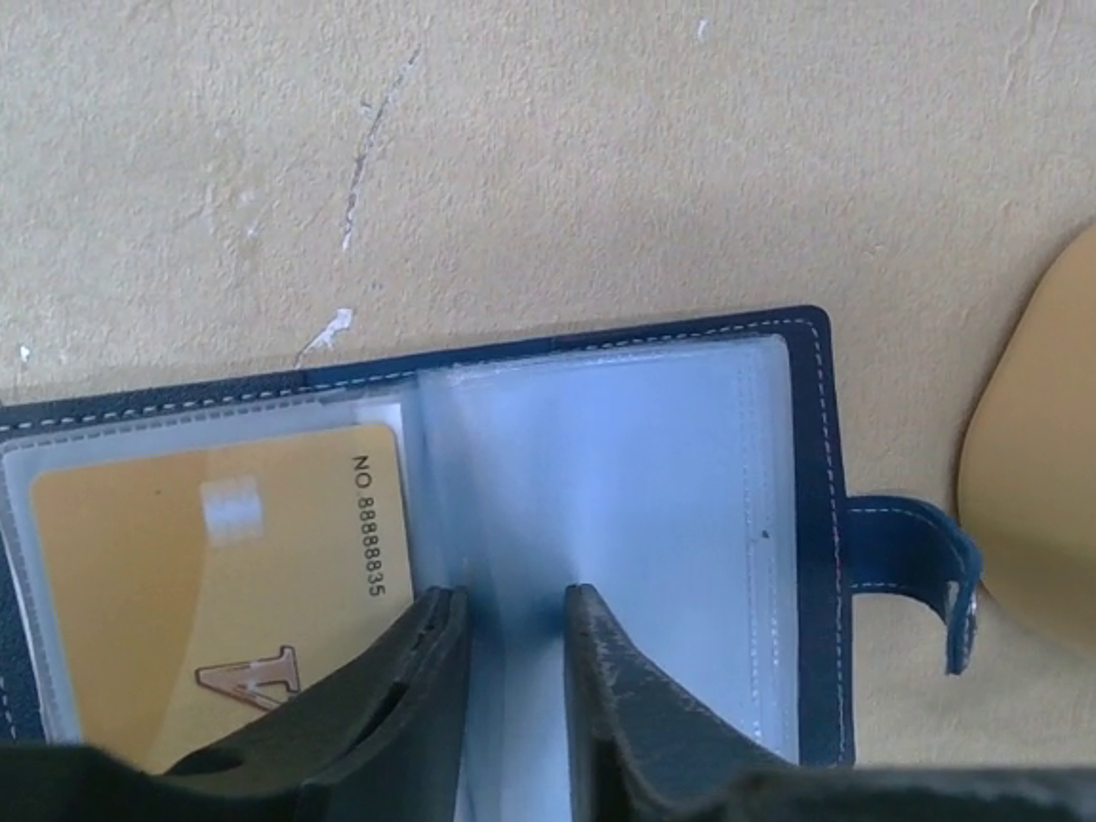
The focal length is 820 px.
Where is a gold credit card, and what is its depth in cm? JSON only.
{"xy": [227, 552], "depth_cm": 14.1}
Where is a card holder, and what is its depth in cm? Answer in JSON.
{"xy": [620, 456], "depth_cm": 15.1}
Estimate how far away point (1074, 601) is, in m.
0.152
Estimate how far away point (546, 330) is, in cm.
15.1
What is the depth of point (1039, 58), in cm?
17.0
